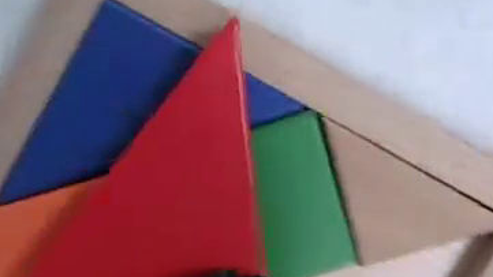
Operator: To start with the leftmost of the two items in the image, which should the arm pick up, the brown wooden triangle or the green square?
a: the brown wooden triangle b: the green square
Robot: b
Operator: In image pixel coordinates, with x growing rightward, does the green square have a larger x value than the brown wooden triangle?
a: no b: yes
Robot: a
